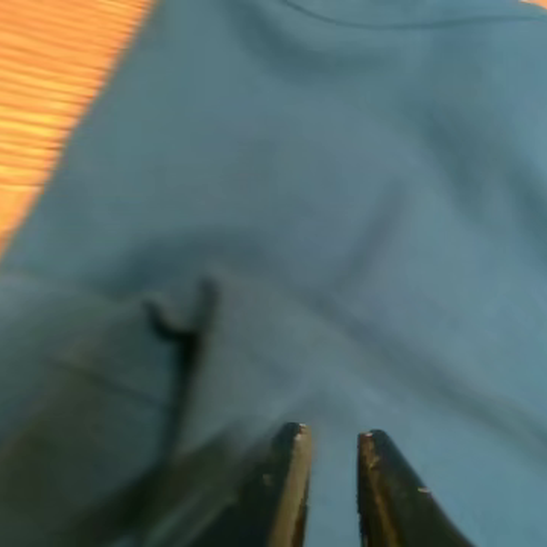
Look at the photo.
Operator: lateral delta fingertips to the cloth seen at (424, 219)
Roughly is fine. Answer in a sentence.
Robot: The horizontal offset in the image from the tool tip to the cloth seen at (424, 219) is 4 centimeters to the right.
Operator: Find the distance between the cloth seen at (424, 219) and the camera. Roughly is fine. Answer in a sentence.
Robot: From the lens, the cloth seen at (424, 219) is about 20 centimeters away.
